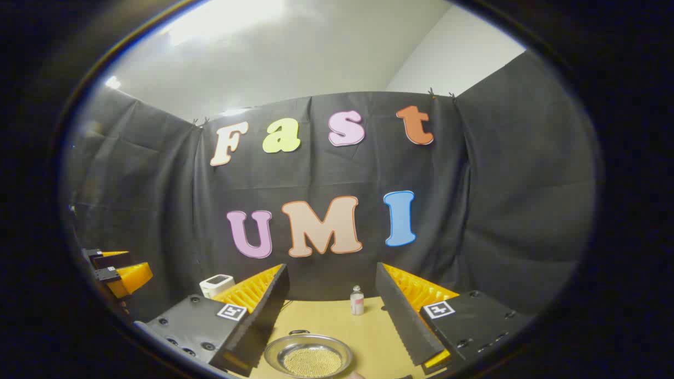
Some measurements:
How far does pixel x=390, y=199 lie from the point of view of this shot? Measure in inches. It's 34.4 inches away.
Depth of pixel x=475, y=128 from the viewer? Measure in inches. 33.0 inches from the camera.
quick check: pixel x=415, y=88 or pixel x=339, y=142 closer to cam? The nearer one is pixel x=339, y=142.
